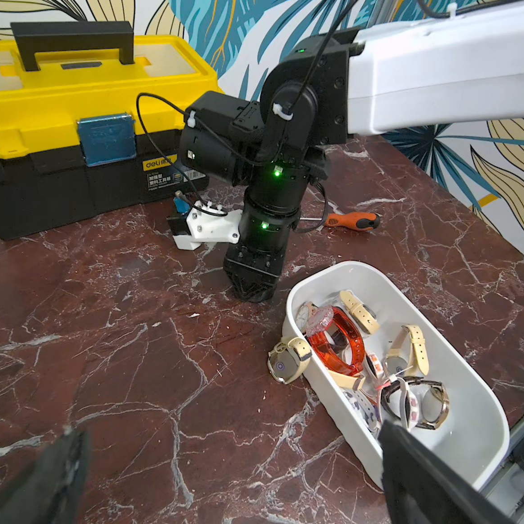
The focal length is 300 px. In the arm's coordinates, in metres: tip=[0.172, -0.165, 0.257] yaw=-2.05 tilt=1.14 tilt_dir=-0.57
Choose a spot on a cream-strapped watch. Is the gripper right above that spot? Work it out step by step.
Cream-strapped watch: pixel (418, 357)
Going straight down, the gripper lands at: (186, 492)
Error right in the image ~ 0.259 m
Error up in the image ~ 0.121 m
Image right, in the arm's axes = (cos(yaw), sin(yaw)) = (cos(-2.05), sin(-2.05)) = (-0.461, -0.887)
Image up, in the arm's axes = (-sin(yaw), cos(yaw)) = (0.887, -0.461)
Move = error right * image right + error up * image up = 0.259 * (-0.461, -0.887) + 0.121 * (0.887, -0.461) = (-0.012, -0.286) m
Target = tip + move = (0.172, -0.165) + (-0.012, -0.286) = (0.160, -0.451) m
Distance to move = sqrt((-0.012)**2 + (-0.286)**2) = 0.286 m
Lined up (within 0.02 m)? 0.286 >= 0.02, so no
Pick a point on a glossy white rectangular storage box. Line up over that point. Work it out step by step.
Glossy white rectangular storage box: pixel (469, 442)
Going straight down, the gripper lands at: (186, 492)
Error right in the image ~ 0.315 m
Error up in the image ~ 0.044 m
Image right, in the arm's axes = (cos(yaw), sin(yaw)) = (cos(-2.05), sin(-2.05)) = (-0.461, -0.887)
Image up, in the arm's axes = (-sin(yaw), cos(yaw)) = (0.887, -0.461)
Move = error right * image right + error up * image up = 0.315 * (-0.461, -0.887) + 0.044 * (0.887, -0.461) = (-0.106, -0.300) m
Target = tip + move = (0.172, -0.165) + (-0.106, -0.300) = (0.066, -0.465) m
Distance to move = sqrt((-0.106)**2 + (-0.300)**2) = 0.318 m
Lined up before the move (within 0.02 m)? 0.318 >= 0.02, so no
